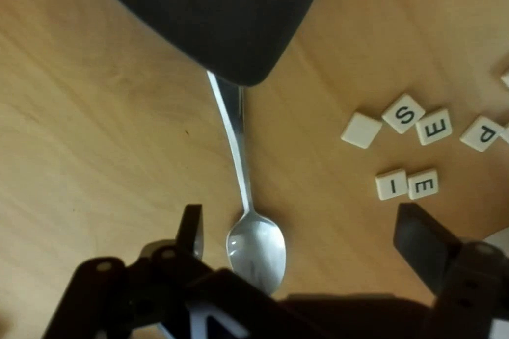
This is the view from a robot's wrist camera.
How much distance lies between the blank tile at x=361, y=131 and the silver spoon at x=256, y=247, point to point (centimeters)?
10.5 centimeters or so.
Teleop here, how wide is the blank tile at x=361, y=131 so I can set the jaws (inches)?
About 0.7 inches across.
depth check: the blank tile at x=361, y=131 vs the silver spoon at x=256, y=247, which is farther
The more distant is the silver spoon.
